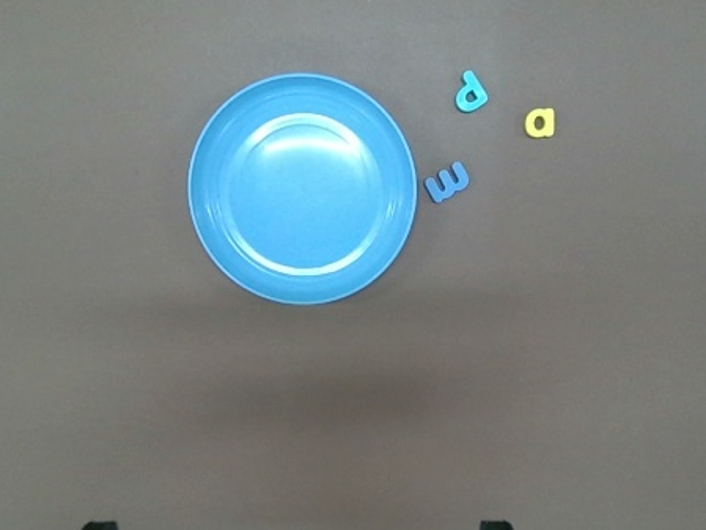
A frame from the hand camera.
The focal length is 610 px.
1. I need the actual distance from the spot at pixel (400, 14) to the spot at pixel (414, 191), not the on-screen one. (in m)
The distance is about 0.151 m.
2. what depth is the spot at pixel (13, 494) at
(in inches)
Estimated at 23.3 in.
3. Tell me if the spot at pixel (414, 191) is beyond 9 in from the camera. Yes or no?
yes
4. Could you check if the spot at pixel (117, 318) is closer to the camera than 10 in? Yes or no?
no
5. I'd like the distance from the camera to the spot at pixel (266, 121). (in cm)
Somewhere near 54.1 cm.
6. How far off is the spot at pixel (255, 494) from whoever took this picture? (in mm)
598 mm, roughly.
